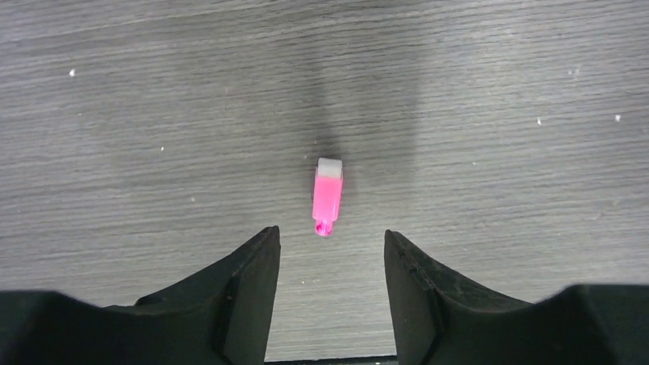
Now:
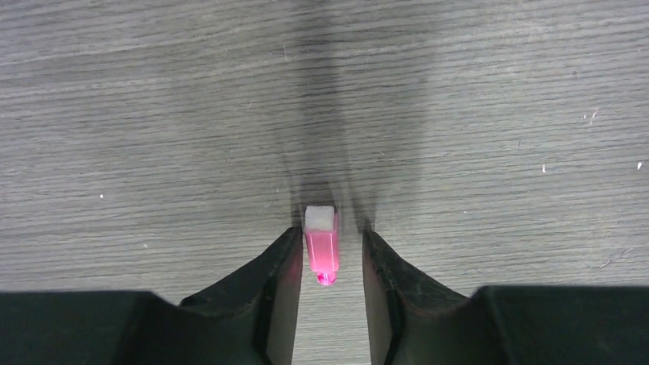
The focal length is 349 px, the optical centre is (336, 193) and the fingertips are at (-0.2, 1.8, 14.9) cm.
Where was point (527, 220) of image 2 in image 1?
[528, 171]
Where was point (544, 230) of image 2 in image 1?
[542, 182]
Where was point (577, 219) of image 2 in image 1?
[570, 170]
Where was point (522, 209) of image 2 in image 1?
[523, 161]
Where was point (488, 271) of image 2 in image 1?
[495, 225]
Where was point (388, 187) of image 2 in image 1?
[410, 138]
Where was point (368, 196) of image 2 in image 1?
[393, 147]
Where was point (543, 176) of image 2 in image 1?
[539, 127]
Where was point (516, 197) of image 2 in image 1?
[517, 148]
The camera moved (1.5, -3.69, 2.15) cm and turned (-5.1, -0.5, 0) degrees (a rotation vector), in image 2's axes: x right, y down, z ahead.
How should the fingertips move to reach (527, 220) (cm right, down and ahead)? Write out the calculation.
Match in image 1: (528, 171)
Lens distortion: small
Without the rotation = (528, 171) rotated by (5.1, 0.5, 0) degrees = (534, 139)
Shift in y = 139 - 220 = -81 px
Pixels from centre = 139 - 193 = -54 px
Depth = (focal length × move down - pixels from centre × move ahead) / shift = (349 × (-3.69) - (-54) × 2.15) / (-81) = (-1287.81 - (-116.1)) / (-81) = -1171.71 / (-81) = 14.5 cm
Right of the camera = (x - centre x) × depth / focal length = (527 - 336) × 14.5 / 349 = 7.9 cm
Down from the camera = (y - centre y) × depth / focal length = (220 - 193) × 14.5 / 349 = 1.1 cm
Offset = (right, down, depth) - fingertips = (7.9, 1.1, 14.5) - (-0.2, 1.8, 14.9) = (8.1, -0.7, -0.4) cm
Would the fingertips close on that exact spot? no
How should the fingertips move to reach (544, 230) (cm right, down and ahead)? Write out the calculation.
Match in image 1: (542, 182)
Lens distortion: small
Without the rotation = (542, 182) rotated by (5.1, 0.5, 0) degrees = (548, 151)
Shift in y = 151 - 230 = -79 px
Pixels from centre = 151 - 193 = -42 px
Depth = (focal length × move down - pixels from centre × move ahead) / shift = (349 × (-3.69) - (-42) × 2.15) / (-79) = (-1287.81 - (-90.3)) / (-79) = -1197.51 / (-79) = 15.2 cm
Right of the camera = (x - centre x) × depth / focal length = (544 - 336) × 15.2 / 349 = 9.1 cm
Down from the camera = (y - centre y) × depth / focal length = (230 - 193) × 15.2 / 349 = 1.6 cm
Offset = (right, down, depth) - fingertips = (9.1, 1.6, 15.2) - (-0.2, 1.8, 14.9) = (9.3, -0.2, 0.3) cm
Would the fingertips close on that exact spot? no
